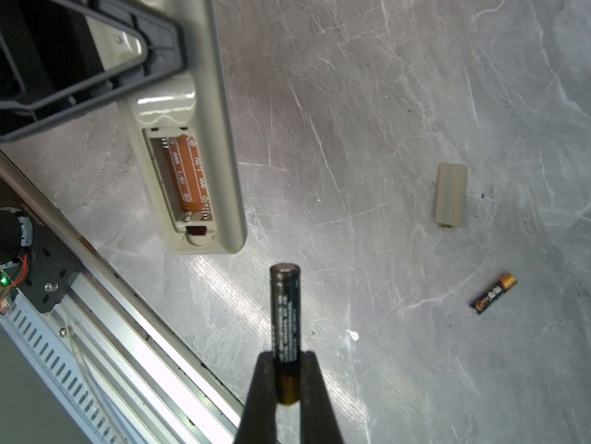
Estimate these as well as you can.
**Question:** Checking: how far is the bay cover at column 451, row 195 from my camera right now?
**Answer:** About 10.1 inches

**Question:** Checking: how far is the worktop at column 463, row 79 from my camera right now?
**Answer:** About 10.5 inches

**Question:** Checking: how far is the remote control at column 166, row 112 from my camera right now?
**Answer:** About 4.6 inches

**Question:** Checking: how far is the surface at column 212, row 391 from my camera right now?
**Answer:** About 11.6 inches

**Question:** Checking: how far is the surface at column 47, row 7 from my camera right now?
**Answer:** About 4.2 inches

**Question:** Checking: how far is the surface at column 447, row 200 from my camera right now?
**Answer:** About 10.1 inches

